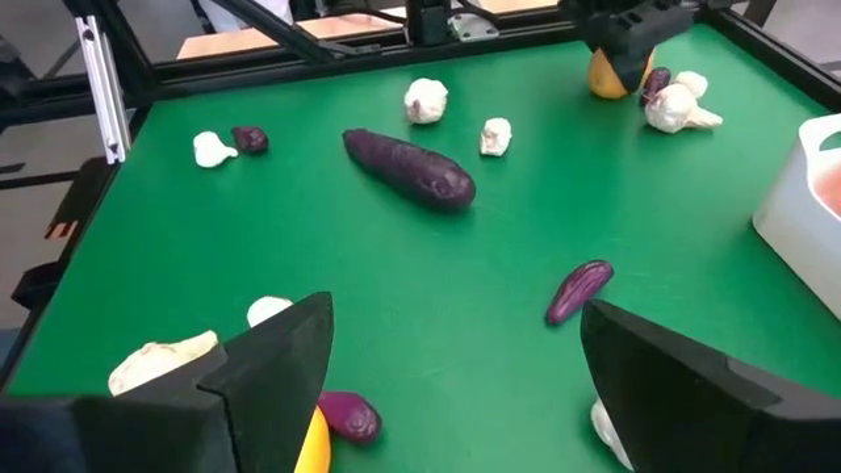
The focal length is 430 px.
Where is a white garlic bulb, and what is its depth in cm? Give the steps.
Pixel: (494, 138)
Opposite edges: (496, 118), (496, 155)
Size in pixels = 155 - 118 = 37 px
Physical size: about 3.4 cm
Distance from the camera = focal length * physical size / size in pixels = 430 * 3.4 / 37 = 39.5 cm
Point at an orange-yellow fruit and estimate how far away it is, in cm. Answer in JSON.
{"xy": [602, 79], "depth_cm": 43.5}
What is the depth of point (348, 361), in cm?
28.2
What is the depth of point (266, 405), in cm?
7.0
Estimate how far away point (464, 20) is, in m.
0.546
